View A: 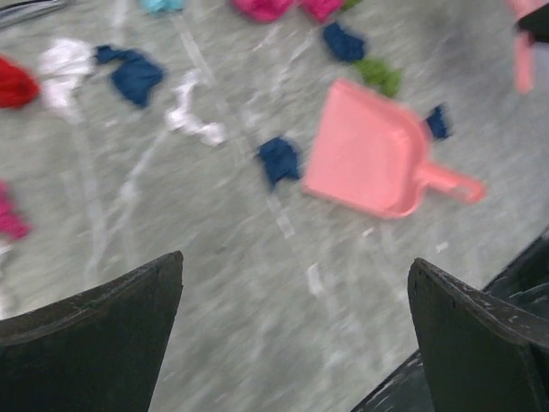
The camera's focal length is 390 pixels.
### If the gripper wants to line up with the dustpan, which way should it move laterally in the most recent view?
Right

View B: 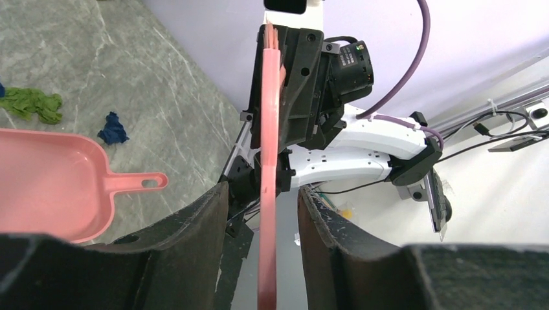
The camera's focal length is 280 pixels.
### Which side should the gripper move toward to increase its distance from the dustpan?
Right

